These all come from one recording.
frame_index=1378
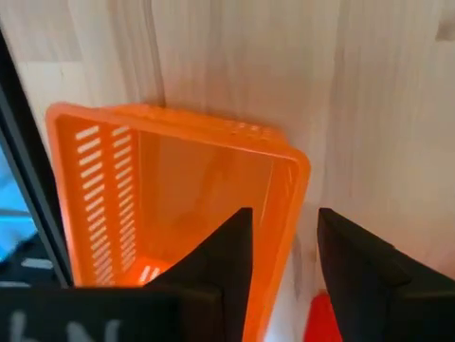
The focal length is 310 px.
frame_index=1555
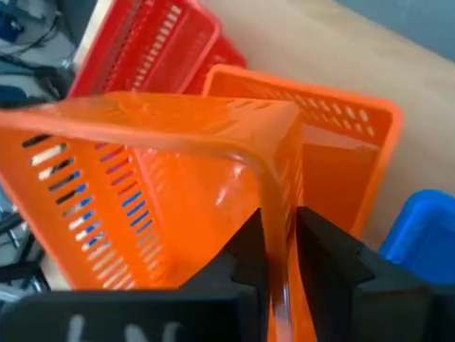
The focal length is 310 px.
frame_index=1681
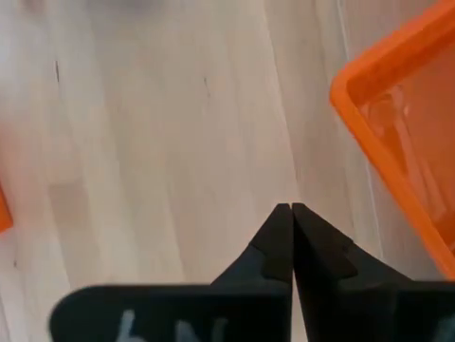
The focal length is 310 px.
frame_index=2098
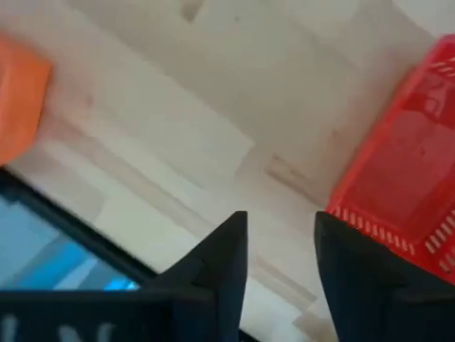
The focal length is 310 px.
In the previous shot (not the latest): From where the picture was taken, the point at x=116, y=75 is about 34 centimeters away.
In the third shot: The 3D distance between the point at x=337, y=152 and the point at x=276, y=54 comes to 12 centimeters.
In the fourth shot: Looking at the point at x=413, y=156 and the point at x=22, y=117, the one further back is the point at x=22, y=117.
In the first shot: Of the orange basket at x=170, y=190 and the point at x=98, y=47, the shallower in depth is the point at x=98, y=47.
